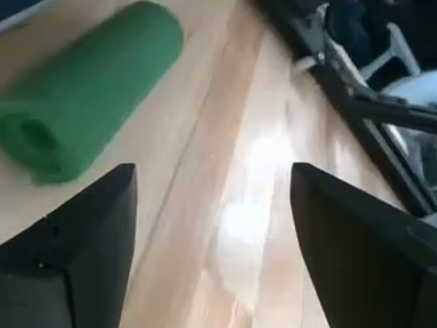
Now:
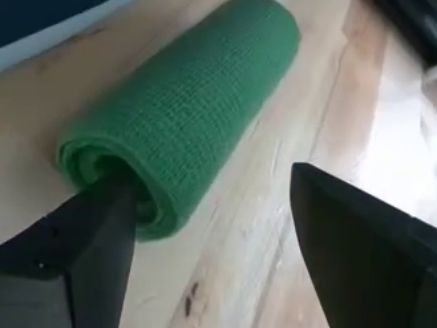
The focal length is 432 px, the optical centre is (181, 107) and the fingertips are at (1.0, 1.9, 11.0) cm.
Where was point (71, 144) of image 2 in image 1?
out of view
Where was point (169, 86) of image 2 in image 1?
[77, 73]
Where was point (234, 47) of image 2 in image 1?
[129, 44]
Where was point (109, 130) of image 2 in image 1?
[30, 102]
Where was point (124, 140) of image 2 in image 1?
[42, 110]
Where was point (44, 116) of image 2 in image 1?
out of view
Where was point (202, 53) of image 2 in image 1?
[104, 48]
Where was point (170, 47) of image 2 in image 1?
[79, 41]
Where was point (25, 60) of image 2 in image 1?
out of view
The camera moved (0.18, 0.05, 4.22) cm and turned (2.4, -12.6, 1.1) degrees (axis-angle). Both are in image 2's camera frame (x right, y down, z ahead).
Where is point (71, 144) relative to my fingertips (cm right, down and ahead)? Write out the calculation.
In image 1: out of view, so can't triangulate
Depth by eye ≈ 10.2 cm
Right of the camera = (x - centre x) × depth / focal length = (71 - 181) × 10.2 / 432 = -2.6 cm
Down from the camera = (y - centre y) × depth / focal length = (144 - 107) × 10.2 / 432 = 0.9 cm
From the fingertips = (right, down, depth) - fingertips = (-2.6, 0.9, 10.2) - (1.0, 1.9, 11.0) = (-3.6, -1.0, -0.8) cm
Would the fingertips close on that exact spot? maybe
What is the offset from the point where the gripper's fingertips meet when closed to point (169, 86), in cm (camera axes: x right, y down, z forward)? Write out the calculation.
In image 1: (77, 73)
Lens distortion: small
Corrected for the turn = (77, 73) rotated by (-2.4, 12.6, -1.1) degrees = (174, 93)
Shift in y = 93 - 86 = 7 px, too small to triangulate
Depth by eye ≈ 11.6 cm
Right of the camera = (x - centre x) × depth / focal length = (169 - 181) × 11.6 / 432 = -0.3 cm
Down from the camera = (y - centre y) × depth / focal length = (86 - 107) × 11.6 / 432 = -0.6 cm
From the fingertips = (right, down, depth) - fingertips = (-0.3, -0.6, 11.6) - (1.0, 1.9, 11.0) = (-1.3, -2.5, 0.6) cm
Would the fingertips close on that exact spot? no
